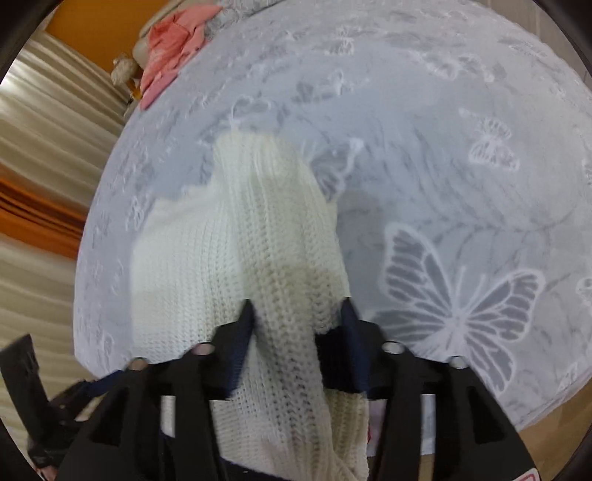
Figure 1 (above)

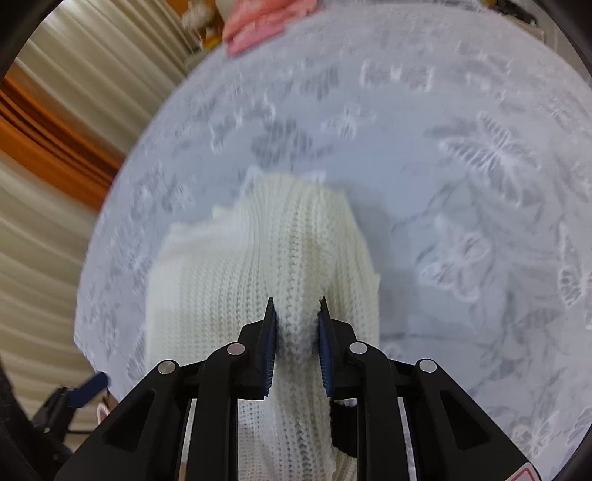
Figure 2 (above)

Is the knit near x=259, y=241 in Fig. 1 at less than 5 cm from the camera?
no

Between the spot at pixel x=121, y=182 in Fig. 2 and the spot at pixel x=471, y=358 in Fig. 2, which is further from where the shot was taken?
spot at pixel x=121, y=182 in Fig. 2

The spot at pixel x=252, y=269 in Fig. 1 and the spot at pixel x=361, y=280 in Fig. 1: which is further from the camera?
spot at pixel x=361, y=280 in Fig. 1

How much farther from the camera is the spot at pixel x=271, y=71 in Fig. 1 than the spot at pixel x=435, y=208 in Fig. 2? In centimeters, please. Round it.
14

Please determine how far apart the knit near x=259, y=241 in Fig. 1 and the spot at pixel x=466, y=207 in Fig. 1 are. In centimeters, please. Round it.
16

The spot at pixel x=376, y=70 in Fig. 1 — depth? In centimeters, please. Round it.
22

